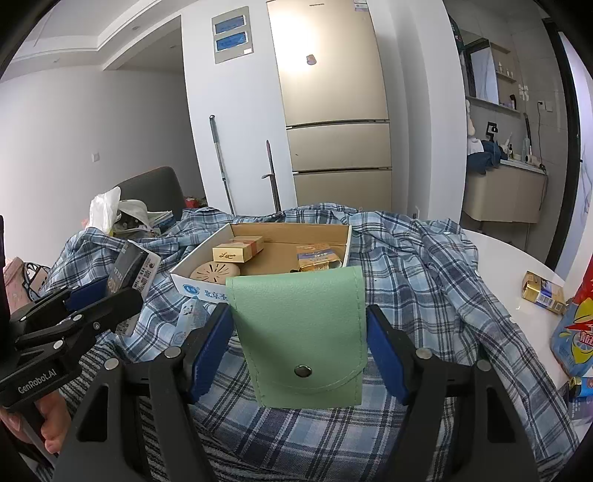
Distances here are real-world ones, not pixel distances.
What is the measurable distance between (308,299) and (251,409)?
0.139 m

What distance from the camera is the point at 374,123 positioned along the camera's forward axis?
0.958 meters

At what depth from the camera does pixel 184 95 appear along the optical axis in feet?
9.090

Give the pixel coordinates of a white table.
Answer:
(512, 260)

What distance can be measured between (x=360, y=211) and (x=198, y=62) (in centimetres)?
194.1

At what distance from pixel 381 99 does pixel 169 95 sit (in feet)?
10.740

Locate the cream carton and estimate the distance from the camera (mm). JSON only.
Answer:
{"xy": [232, 254], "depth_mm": 346}

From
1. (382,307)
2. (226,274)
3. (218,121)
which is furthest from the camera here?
(218,121)

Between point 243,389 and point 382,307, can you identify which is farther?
point 382,307

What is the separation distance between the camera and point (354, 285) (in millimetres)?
104

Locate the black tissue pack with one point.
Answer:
(130, 274)

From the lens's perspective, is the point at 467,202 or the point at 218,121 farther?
the point at 218,121

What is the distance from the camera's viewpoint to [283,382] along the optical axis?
11.9cm

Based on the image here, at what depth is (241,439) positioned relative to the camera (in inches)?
5.37

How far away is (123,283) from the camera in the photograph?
134mm

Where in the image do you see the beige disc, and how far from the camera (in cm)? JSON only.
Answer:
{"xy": [215, 273], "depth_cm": 33.9}

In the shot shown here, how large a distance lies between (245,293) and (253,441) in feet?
0.460

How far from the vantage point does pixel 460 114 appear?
33.55 inches

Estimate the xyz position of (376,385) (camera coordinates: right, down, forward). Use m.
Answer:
(0.074, 0.126, 0.172)

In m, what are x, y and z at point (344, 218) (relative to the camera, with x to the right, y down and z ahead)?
(0.099, -0.059, 0.455)

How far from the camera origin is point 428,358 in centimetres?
6.9

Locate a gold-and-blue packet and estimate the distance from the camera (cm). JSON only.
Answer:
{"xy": [315, 258], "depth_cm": 31.6}
